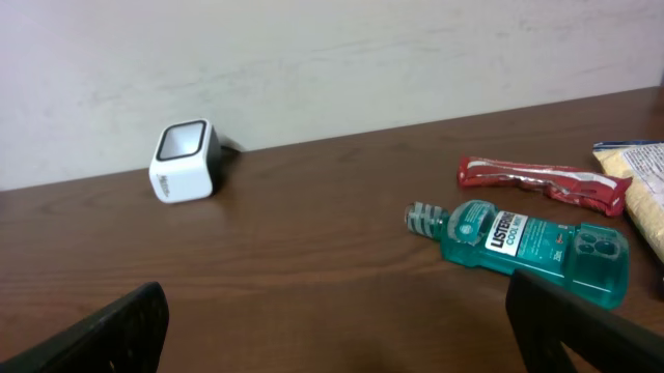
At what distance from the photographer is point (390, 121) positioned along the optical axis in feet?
1.984

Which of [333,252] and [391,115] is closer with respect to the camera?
[333,252]

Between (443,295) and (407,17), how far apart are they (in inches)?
16.44

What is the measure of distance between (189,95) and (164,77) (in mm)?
46

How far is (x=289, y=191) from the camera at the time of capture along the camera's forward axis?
1.584 ft

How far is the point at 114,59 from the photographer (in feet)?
1.745

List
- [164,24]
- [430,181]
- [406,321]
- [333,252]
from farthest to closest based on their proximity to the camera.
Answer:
[164,24] > [430,181] > [333,252] > [406,321]

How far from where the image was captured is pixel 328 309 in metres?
0.301

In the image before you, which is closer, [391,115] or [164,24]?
[164,24]

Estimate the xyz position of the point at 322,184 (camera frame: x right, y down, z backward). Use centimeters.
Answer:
(-1.0, 0.0, -48.5)

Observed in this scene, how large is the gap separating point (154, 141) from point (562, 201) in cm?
63.2

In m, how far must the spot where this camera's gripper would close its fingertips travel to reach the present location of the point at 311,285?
0.242

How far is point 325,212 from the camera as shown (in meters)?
0.425

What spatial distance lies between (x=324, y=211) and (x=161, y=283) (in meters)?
0.201

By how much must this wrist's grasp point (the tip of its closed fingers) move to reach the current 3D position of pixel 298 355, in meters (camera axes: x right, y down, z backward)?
(-0.024, 0.102, -0.173)

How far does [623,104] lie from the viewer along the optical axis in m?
0.545

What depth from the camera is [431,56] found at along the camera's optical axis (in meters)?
0.545

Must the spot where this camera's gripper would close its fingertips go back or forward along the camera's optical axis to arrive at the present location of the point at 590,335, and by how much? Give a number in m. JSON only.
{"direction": "back", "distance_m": 0.029}

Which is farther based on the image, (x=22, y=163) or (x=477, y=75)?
(x=22, y=163)

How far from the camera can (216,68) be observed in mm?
546

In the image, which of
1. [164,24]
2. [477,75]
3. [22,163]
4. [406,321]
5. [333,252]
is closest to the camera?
[406,321]

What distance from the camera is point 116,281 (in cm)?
37.8

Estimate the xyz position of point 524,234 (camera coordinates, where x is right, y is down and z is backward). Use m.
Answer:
(0.169, 0.043, -0.289)

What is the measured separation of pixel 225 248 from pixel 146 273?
9.1cm

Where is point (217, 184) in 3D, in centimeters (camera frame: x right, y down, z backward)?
(-17.7, 0.0, -53.5)

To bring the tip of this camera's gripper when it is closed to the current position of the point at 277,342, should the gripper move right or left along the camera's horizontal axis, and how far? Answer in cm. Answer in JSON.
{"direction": "left", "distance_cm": 4.3}

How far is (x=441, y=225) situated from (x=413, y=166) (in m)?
0.169
